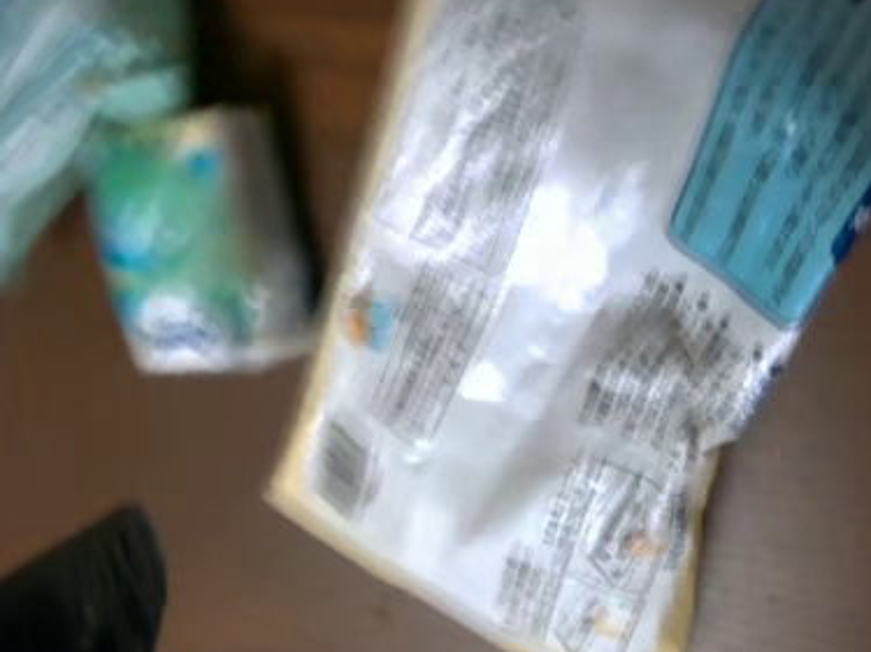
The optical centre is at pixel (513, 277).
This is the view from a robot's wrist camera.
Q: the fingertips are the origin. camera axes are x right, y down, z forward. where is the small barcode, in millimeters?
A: (-45, 16, 105)
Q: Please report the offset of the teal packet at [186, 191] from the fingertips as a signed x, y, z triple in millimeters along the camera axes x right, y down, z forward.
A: (-88, -58, 108)
